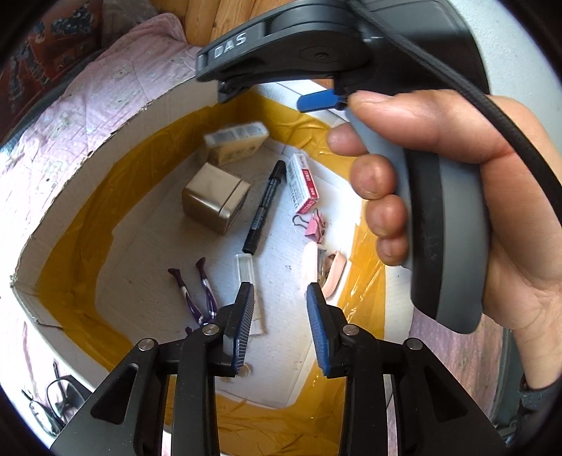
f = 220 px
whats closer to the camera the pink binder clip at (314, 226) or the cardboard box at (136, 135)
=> The cardboard box
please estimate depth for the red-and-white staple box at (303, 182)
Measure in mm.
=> 244 mm
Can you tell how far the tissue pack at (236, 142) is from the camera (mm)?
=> 226 mm
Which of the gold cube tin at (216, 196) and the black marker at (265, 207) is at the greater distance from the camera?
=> The black marker
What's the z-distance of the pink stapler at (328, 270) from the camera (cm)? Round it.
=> 23 cm
